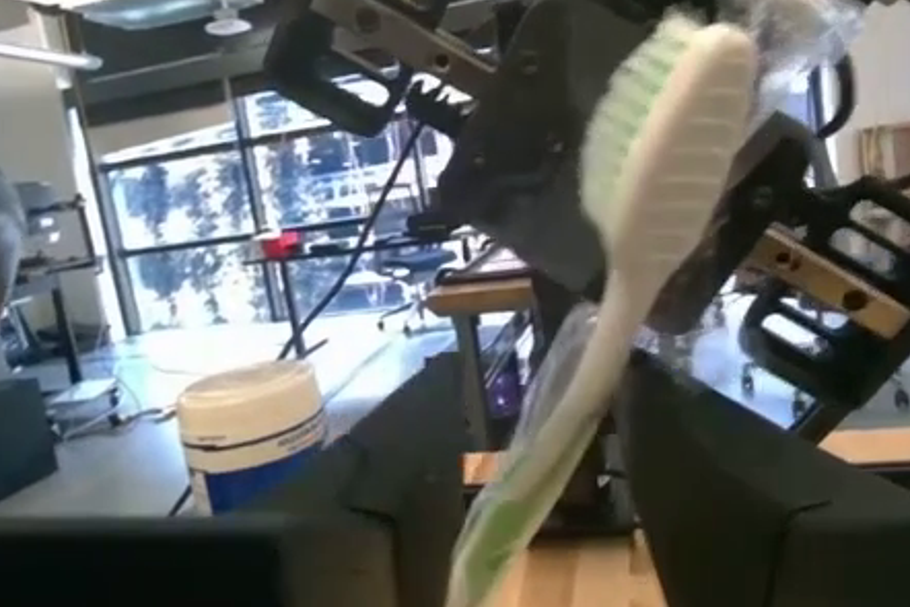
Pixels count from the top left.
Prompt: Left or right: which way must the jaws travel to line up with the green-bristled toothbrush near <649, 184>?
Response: right

